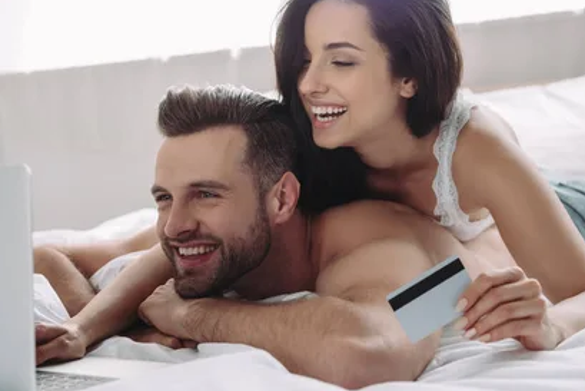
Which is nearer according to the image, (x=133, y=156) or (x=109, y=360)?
(x=109, y=360)

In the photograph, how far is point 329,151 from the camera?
1.52 metres

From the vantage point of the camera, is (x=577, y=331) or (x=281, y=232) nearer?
(x=577, y=331)

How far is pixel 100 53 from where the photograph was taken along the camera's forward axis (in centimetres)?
302

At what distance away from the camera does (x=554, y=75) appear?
260 centimetres

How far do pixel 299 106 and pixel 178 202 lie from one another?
0.31m

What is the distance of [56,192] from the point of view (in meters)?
3.13

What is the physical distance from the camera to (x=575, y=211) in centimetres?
182

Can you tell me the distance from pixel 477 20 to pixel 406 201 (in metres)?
1.23

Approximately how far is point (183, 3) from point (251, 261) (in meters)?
1.73

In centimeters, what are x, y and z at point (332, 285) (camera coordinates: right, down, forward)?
(6, 13, 123)

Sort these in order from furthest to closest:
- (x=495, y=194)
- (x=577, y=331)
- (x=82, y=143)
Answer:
(x=82, y=143) > (x=495, y=194) > (x=577, y=331)

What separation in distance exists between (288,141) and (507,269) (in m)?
0.54

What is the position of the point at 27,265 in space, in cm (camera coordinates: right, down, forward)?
(-27, 7, 91)

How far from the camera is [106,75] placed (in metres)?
3.01

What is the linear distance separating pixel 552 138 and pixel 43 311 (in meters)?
1.34

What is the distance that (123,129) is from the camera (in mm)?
3004

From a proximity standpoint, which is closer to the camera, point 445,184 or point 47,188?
point 445,184

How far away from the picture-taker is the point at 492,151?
1425mm

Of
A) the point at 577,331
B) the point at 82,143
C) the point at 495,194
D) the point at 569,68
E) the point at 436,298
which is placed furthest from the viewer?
the point at 82,143

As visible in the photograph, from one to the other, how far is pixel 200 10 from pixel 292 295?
1.78 meters

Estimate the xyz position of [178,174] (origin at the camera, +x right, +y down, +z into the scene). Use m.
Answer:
(-0.17, -0.03, 1.30)

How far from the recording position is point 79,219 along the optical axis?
10.2 ft
